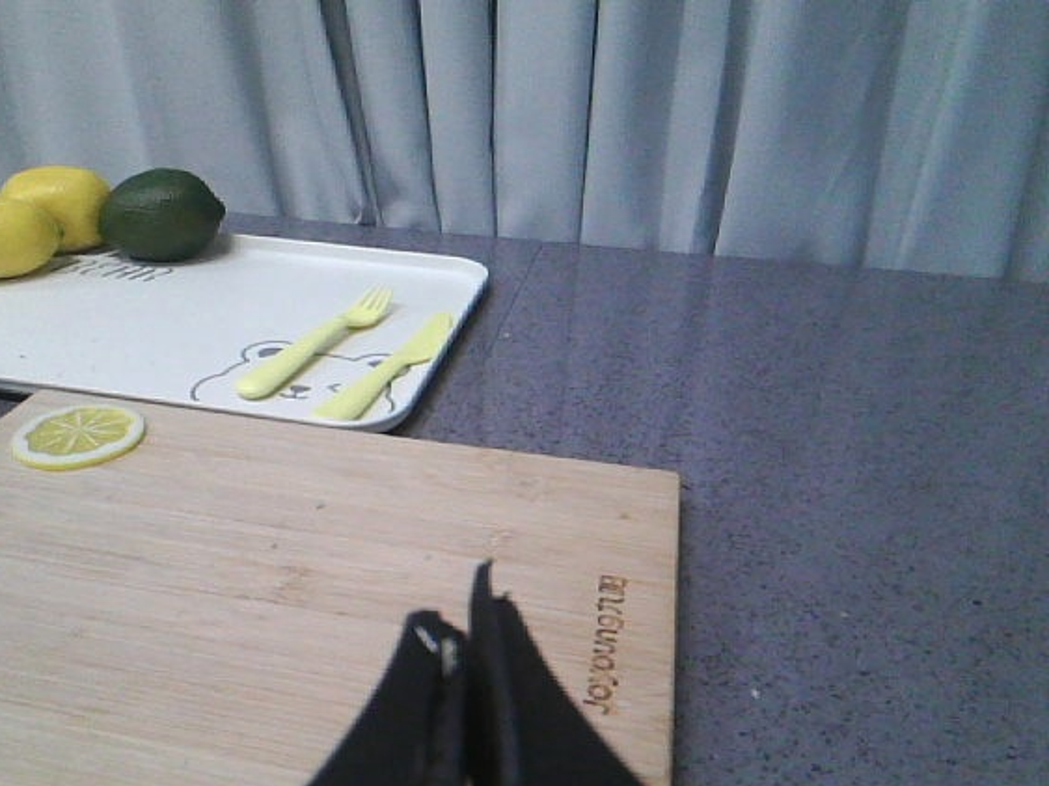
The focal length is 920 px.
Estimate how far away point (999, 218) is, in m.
0.680
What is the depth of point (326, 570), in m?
0.357
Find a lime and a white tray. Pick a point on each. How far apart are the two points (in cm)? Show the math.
Lime: pixel (161, 215), depth ≈ 66.1 cm
White tray: pixel (103, 325), depth ≈ 59.3 cm
Offset in the image plane ≈ 8.8 cm
Depth offset = 66.1 − 59.3 = 6.8 cm
Total distance = √(offset in the image plane² + depth offset²) = √(8.8² + 6.8²) = 11.1 cm
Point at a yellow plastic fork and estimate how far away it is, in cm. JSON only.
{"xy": [259, 382], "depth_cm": 51.4}
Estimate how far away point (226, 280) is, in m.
0.667
